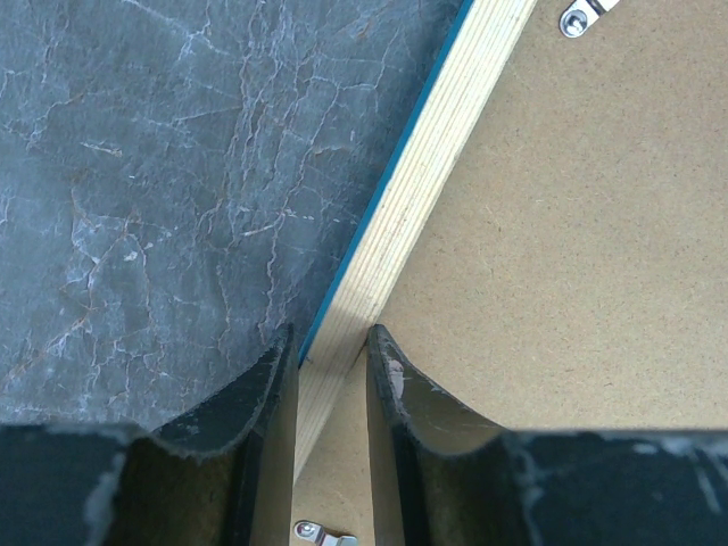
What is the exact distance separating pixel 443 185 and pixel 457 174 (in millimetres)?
12

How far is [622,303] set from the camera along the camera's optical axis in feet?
0.51

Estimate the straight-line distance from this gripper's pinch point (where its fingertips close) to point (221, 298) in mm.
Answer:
39

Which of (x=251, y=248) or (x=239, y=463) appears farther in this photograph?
(x=251, y=248)

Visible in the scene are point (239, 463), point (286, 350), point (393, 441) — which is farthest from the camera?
point (286, 350)

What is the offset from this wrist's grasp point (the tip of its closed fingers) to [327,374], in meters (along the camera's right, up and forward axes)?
(-0.002, -0.012, 0.000)

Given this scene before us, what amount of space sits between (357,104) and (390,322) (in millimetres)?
66

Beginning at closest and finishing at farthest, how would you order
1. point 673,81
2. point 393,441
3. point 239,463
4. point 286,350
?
point 239,463
point 393,441
point 286,350
point 673,81

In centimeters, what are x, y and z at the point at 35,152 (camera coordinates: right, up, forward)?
(-9.9, 3.6, 14.1)

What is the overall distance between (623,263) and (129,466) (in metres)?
0.15

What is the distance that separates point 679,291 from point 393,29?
11.6 centimetres

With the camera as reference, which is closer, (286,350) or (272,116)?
(286,350)

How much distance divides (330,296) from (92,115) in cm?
8.8

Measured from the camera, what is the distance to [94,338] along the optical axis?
0.517 feet

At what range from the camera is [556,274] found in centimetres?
15.1

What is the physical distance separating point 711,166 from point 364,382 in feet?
0.39

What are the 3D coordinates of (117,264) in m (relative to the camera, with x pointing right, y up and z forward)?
(-0.078, 0.003, 0.152)

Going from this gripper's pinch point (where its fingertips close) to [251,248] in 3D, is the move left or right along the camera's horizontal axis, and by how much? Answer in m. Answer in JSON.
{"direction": "left", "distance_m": 0.025}

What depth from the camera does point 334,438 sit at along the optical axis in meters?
0.16

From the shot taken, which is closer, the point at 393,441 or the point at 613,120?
the point at 393,441

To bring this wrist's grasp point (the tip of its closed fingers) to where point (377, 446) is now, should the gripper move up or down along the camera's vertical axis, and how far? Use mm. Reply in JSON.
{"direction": "down", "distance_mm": 21}

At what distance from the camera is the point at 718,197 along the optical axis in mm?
147

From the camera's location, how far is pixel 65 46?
0.441 ft

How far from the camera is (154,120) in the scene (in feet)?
0.46

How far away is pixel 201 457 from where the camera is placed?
1.67 inches

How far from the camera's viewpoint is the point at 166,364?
0.16 metres

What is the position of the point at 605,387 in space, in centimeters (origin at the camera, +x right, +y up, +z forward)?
(7.7, -3.7, 16.1)
